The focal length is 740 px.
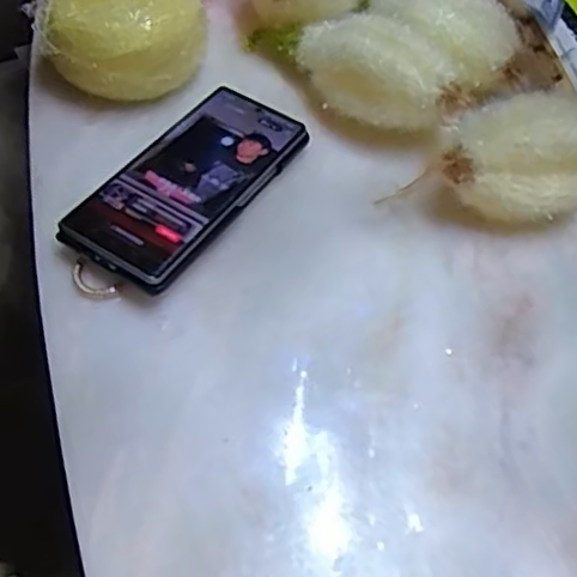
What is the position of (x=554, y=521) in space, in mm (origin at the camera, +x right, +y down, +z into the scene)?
(129, 112, 375)

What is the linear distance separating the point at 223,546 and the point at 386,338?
5.52 inches

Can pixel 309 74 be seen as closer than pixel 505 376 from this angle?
No

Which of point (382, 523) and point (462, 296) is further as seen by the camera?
point (462, 296)

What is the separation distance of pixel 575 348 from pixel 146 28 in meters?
0.330

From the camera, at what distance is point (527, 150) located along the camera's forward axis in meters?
0.427

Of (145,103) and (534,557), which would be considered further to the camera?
(145,103)

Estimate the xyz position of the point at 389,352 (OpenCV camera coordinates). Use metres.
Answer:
(0.056, 0.034, 0.415)

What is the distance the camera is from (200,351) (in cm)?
41.0

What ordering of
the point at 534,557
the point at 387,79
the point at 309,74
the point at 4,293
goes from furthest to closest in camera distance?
the point at 4,293 > the point at 309,74 > the point at 387,79 > the point at 534,557

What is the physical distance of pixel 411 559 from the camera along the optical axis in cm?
35.9

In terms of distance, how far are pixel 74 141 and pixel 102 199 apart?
0.083 metres

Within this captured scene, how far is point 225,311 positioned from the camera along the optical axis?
423 millimetres

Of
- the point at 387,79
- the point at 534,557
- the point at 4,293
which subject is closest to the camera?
the point at 534,557

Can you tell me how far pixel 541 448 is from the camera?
0.395 metres

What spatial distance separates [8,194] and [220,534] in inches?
24.17

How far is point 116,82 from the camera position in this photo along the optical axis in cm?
49.0

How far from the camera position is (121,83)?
49.1 cm

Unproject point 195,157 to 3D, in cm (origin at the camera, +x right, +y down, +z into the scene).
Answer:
(-5.9, -8.3, 46.2)

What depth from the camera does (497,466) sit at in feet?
1.272

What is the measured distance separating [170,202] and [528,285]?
220mm

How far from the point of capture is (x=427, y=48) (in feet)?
1.523

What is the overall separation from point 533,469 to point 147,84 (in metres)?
0.335
